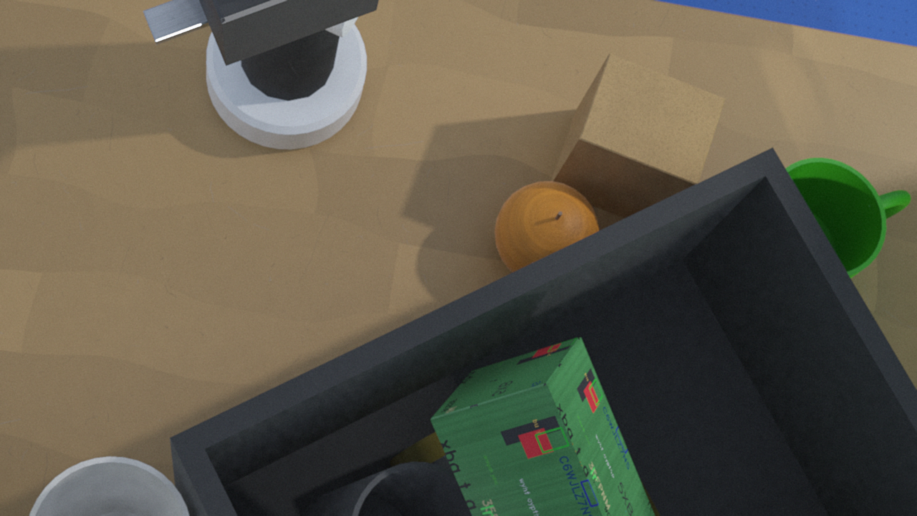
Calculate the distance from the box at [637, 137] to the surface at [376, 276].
~8 in
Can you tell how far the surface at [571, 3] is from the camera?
Close to 44 in.
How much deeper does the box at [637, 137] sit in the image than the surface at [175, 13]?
Estimated 14 in.
